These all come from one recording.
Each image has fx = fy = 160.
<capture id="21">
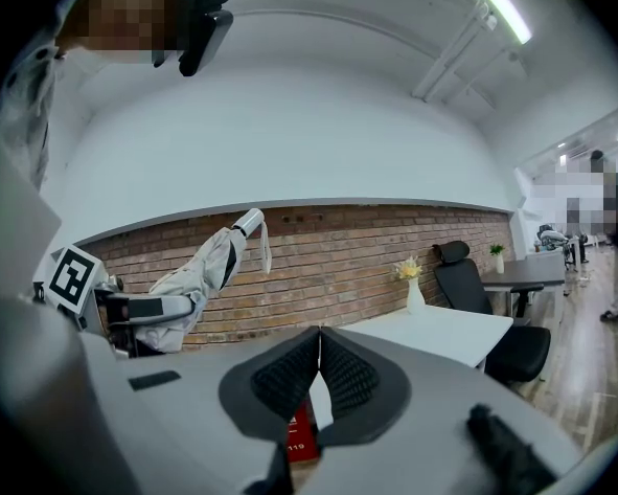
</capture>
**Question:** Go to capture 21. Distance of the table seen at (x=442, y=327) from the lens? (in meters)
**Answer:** 0.510

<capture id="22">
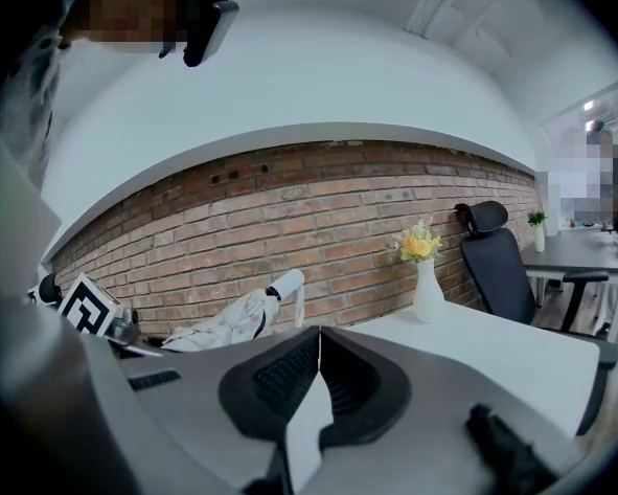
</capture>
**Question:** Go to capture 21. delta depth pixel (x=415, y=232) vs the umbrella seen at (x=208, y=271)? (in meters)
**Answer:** 0.799

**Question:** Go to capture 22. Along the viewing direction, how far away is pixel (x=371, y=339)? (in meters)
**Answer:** 0.083

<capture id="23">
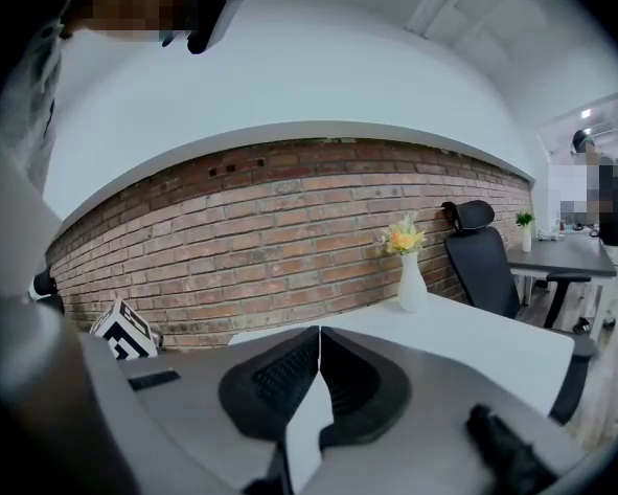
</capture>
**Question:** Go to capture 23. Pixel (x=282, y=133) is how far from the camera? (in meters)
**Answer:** 0.482

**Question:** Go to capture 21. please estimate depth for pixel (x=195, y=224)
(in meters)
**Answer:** 0.801

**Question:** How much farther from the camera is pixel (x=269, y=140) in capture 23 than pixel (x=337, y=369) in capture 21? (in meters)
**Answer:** 0.432

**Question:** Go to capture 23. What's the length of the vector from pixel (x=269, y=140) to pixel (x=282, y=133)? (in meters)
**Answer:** 0.062

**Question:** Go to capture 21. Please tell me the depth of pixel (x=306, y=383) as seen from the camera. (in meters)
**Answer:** 0.086

